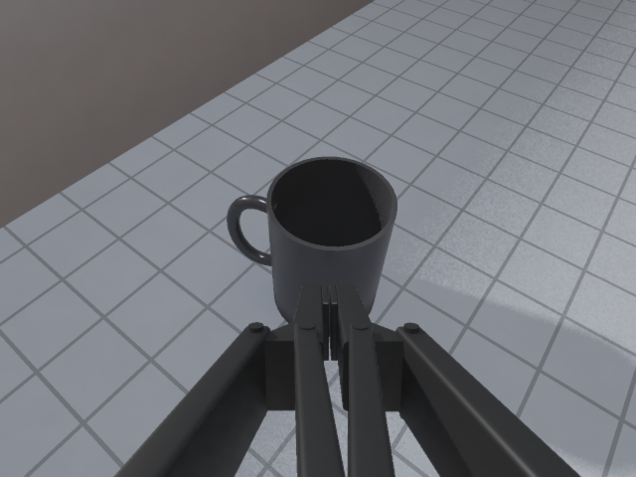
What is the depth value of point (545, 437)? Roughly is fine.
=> Approximately 12 in.
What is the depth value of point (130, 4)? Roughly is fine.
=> Approximately 26 in.
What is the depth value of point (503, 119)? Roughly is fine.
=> Approximately 21 in.
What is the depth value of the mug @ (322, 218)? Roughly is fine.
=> Approximately 14 in.
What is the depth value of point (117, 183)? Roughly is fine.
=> Approximately 17 in.
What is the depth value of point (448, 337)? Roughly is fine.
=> Approximately 13 in.
